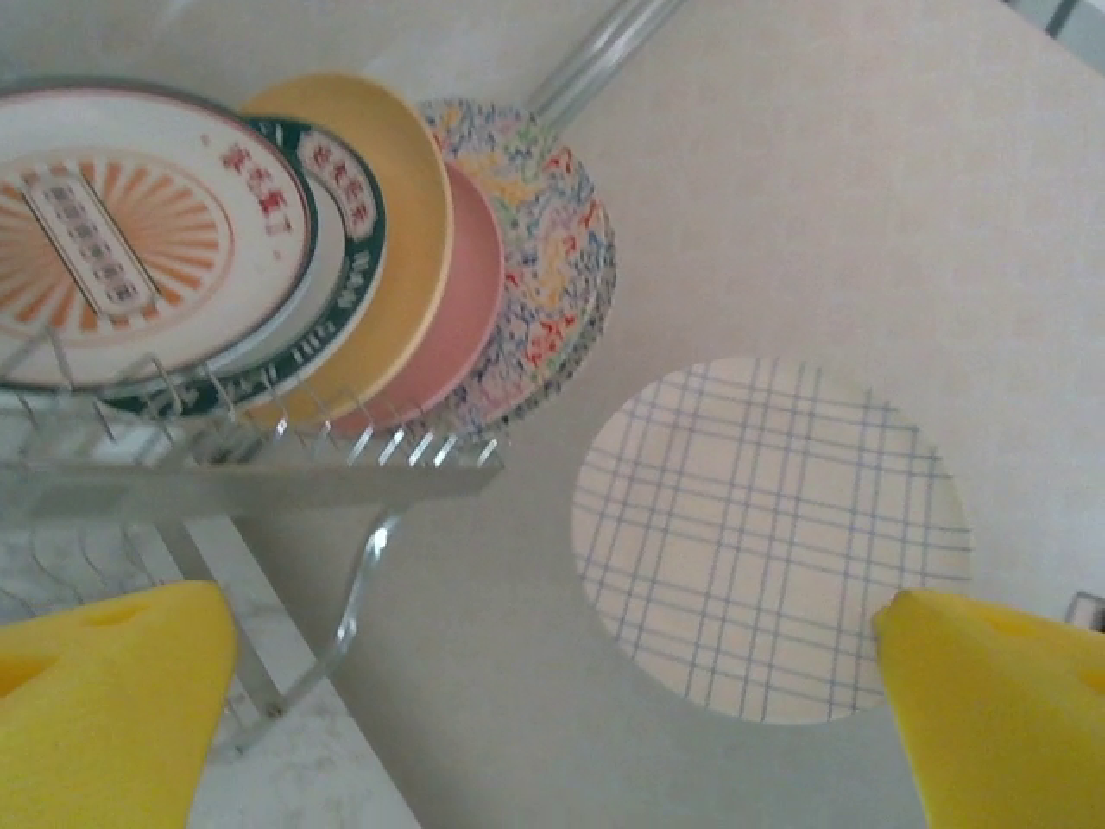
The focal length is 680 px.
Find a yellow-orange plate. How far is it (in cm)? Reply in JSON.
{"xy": [411, 225], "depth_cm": 34.3}
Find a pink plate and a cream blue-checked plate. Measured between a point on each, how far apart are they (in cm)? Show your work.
Pink plate: pixel (470, 301), depth ~ 40.9 cm
Cream blue-checked plate: pixel (777, 537), depth ~ 43.9 cm
Difference in the image plane ~ 24.7 cm
Depth difference = 43.9 - 40.9 = 3.0 cm
Distance = sqrt(difference in the image plane**2 + depth difference**2) = sqrt(24.7**2 + 3.0**2) = 24.9 cm
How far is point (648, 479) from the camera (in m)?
0.473
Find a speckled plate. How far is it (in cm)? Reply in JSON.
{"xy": [556, 259], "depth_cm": 44.2}
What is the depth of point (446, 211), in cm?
33.5
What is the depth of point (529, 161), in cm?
46.5
